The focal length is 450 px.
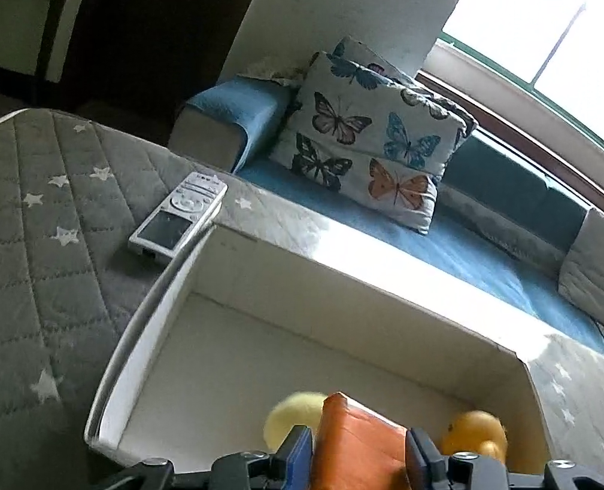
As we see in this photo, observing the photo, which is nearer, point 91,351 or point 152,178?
point 91,351

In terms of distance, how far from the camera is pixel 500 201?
1768 millimetres

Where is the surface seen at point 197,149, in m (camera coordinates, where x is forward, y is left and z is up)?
(1.169, 0.283, 0.265)

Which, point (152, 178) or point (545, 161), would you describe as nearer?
point (152, 178)

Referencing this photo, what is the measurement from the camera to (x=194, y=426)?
0.807 ft

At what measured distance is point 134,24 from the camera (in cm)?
193.0

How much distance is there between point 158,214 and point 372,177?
3.888 ft

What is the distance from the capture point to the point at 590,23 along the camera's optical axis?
2.00 meters

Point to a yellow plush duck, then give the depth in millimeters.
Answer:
[292,411], 238 millimeters

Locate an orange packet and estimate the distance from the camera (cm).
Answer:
[360,471], 13.2 cm

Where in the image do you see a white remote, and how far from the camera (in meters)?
(177, 214), 0.406 meters

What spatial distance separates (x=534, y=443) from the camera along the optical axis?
0.883ft

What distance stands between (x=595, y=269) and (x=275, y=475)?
6.853ft

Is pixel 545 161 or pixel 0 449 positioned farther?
pixel 545 161

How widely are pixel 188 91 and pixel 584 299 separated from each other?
2.05 metres

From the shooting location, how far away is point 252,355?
310 mm

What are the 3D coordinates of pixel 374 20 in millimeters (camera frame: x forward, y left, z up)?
(1671, -263, 952)

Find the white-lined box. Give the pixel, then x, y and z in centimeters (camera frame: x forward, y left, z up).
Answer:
[117, 363], at (18.8, 8.6, -5.0)

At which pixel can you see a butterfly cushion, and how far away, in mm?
(363,143), 1505 mm

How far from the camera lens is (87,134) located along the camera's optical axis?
1.665ft

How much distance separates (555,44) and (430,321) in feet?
8.46

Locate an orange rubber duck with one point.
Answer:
(477,429)

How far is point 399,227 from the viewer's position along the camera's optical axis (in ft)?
4.80
